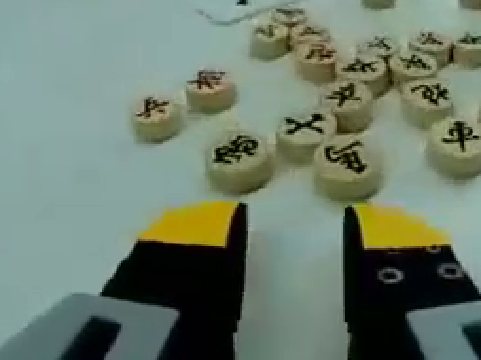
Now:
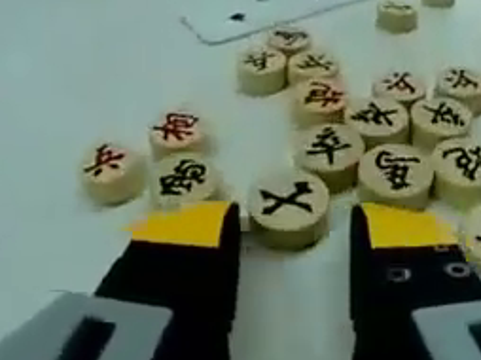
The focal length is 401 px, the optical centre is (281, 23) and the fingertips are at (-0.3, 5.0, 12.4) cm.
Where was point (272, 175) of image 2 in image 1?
[287, 106]
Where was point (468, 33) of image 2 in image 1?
[438, 8]
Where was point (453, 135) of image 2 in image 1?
[421, 76]
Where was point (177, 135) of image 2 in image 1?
[208, 85]
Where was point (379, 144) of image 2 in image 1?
[365, 85]
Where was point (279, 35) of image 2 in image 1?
[280, 12]
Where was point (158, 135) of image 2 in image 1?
[192, 86]
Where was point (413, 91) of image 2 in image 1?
[390, 49]
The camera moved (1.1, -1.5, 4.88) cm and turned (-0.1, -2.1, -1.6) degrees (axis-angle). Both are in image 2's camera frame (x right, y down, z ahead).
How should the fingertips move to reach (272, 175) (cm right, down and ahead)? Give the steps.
Match in image 1: (287, 106)
Lens distortion: too large to triangulate
Depth by eye ≈ 13.0 cm
Right of the camera ≈ -0.3 cm
Down from the camera ≈ 5.2 cm
Offset = (right, down, depth) − fingertips = (-0.3, 5.2, 13.0) − (-0.3, 5.0, 12.4) = (0.0, 0.2, 0.6) cm
Between the fingers? maybe
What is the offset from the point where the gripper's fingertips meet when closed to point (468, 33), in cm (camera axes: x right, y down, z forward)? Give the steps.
Match in image 1: (438, 8)
Lens distortion: too large to triangulate
Depth by eye ≈ 24.1 cm
Right of the camera ≈ 12.2 cm
Down from the camera ≈ 0.6 cm
Offset = (right, down, depth) − fingertips = (12.2, 0.6, 24.1) − (-0.3, 5.0, 12.4) = (12.5, -4.4, 11.7) cm
Between the fingers? no
